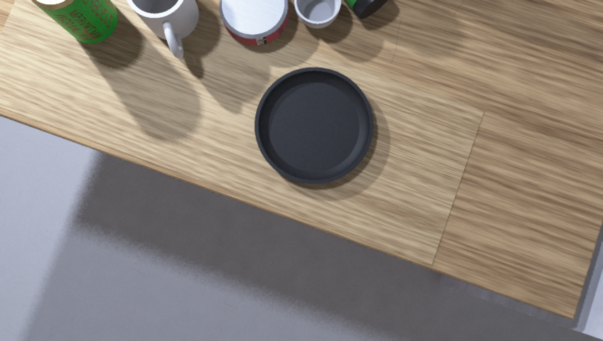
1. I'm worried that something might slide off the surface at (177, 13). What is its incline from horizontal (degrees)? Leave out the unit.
90
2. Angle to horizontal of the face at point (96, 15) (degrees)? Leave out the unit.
90
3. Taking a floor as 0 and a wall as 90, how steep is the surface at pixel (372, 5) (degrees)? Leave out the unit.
89
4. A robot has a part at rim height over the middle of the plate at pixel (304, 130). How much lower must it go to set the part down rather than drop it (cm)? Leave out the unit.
1.2
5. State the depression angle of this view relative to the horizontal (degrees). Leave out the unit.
83
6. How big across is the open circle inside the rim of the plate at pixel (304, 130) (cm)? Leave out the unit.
13.7
